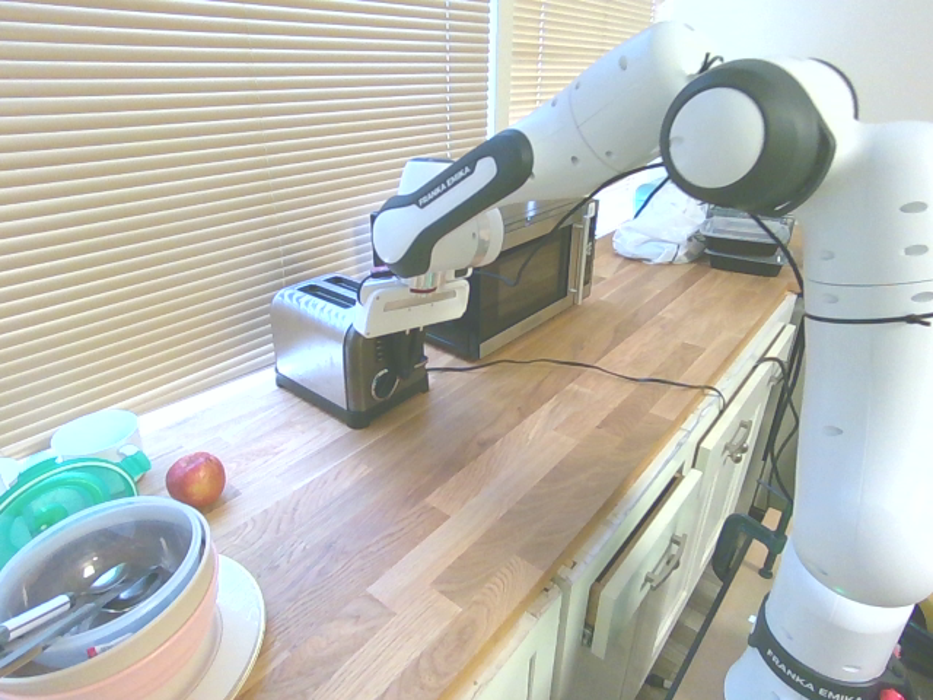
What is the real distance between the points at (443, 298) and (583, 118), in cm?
42.6
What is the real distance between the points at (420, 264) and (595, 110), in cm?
27.1
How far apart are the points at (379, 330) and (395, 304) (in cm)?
4.5
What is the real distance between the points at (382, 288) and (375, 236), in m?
0.13
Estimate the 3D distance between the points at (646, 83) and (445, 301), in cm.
48.7
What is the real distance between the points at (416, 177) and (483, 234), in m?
0.13
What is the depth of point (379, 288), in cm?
83.7
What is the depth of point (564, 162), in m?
0.58
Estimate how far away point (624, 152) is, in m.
0.55
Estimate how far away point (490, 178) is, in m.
0.60
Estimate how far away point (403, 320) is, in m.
0.89
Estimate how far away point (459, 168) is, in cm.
62.8
